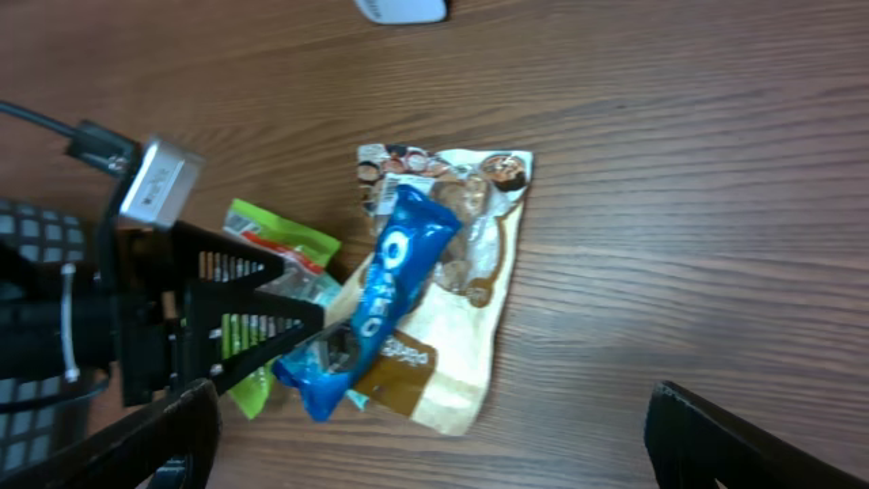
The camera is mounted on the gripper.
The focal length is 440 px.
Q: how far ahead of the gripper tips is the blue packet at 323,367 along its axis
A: Roughly 19.1 cm ahead of the tips.
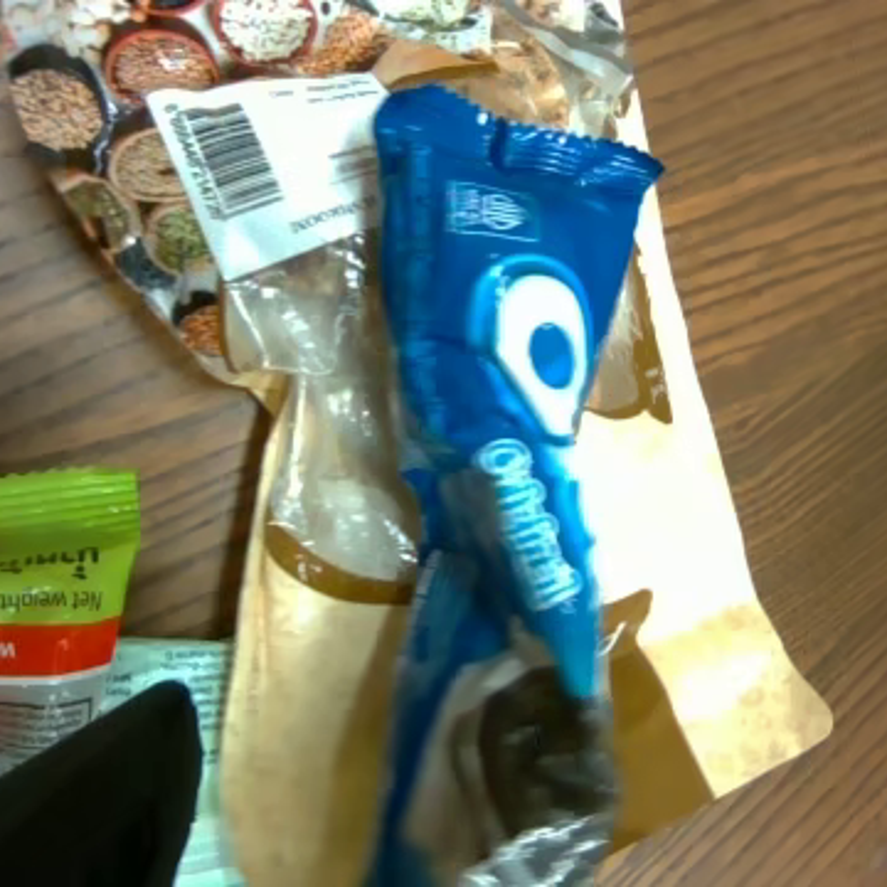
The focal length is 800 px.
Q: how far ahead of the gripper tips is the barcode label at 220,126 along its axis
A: Roughly 10.0 cm ahead of the tips.
